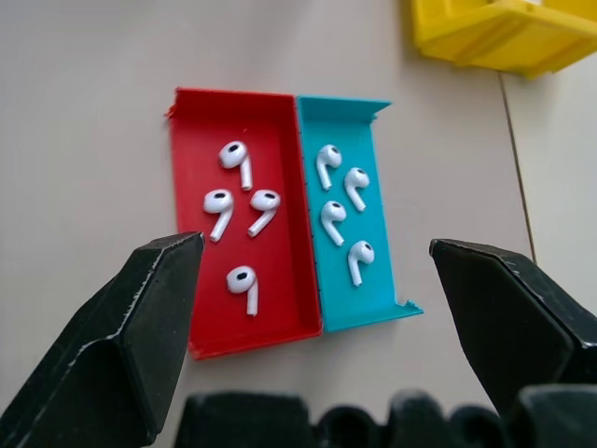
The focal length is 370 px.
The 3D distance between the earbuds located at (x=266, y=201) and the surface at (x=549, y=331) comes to 7 in.
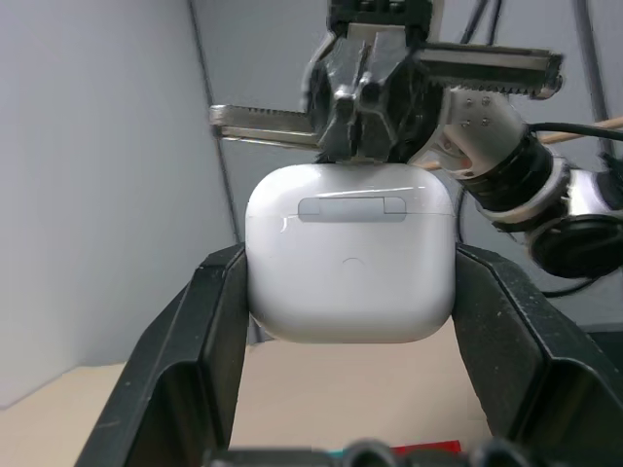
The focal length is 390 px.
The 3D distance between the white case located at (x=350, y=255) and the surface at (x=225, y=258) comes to 1 in.
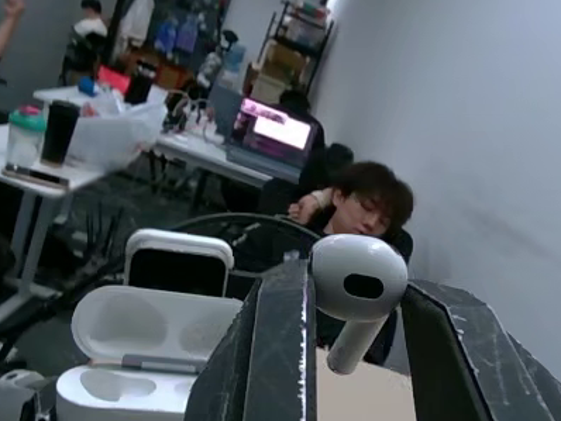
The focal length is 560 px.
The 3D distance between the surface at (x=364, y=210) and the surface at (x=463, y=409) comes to 58 in.
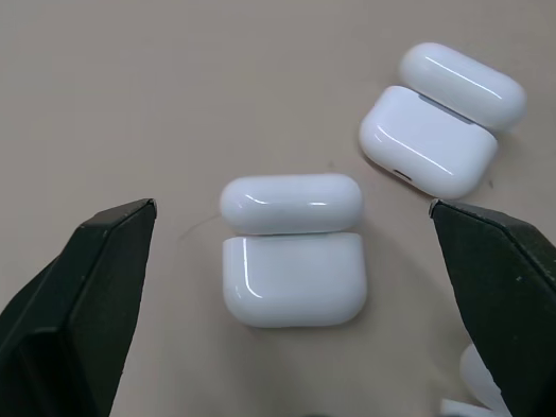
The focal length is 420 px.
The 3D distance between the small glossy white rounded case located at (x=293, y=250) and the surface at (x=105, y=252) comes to 3 in.
